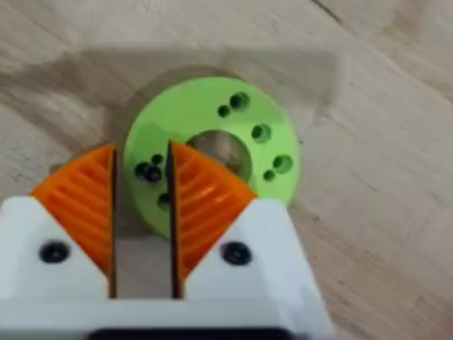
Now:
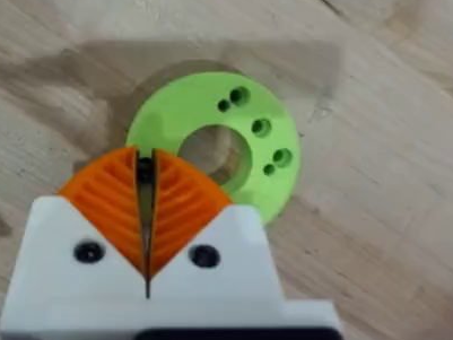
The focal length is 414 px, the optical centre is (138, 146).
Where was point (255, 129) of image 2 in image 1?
[255, 135]
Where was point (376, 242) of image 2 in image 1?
[376, 250]
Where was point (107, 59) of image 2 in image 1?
[107, 63]
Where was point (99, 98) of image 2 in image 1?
[98, 103]
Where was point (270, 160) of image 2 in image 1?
[270, 167]
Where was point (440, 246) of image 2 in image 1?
[439, 255]
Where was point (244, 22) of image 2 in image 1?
[245, 28]
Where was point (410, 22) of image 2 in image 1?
[410, 30]
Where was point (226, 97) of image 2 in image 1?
[226, 103]
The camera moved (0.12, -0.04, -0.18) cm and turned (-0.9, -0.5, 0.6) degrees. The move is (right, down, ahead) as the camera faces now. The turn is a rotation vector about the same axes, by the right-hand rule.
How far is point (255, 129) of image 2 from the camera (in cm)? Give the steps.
In image 1: (255, 135)
Lens distortion: small
Corrected for the turn = (255, 135) rotated by (0.9, 0.5, -0.6) degrees = (259, 127)
Parallax in x = 259 - 255 = 4 px, too small to triangulate
Estimated depth ≈ 20.4 cm
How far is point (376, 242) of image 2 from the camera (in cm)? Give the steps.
In image 1: (376, 250)
Lens distortion: small
Corrected for the turn = (376, 250) rotated by (0.9, 0.5, -0.6) degrees = (381, 241)
Parallax in x = 381 - 376 = 5 px, too small to triangulate
Estimated depth ≈ 23.9 cm
